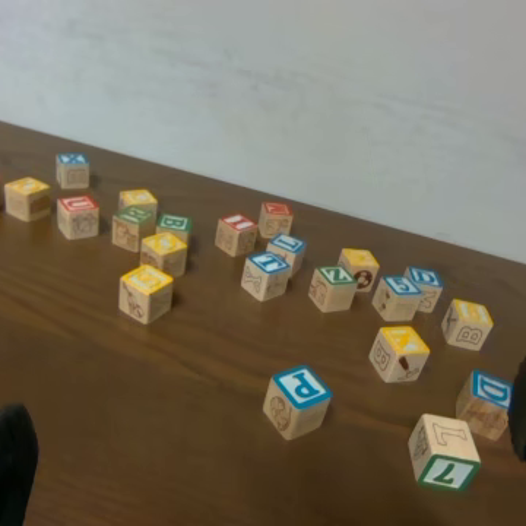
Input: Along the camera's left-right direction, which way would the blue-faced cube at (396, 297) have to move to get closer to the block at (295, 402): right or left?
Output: left
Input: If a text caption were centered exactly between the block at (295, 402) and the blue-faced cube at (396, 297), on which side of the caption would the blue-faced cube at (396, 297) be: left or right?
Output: right
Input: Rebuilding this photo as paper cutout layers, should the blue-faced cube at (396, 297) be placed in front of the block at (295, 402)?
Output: no
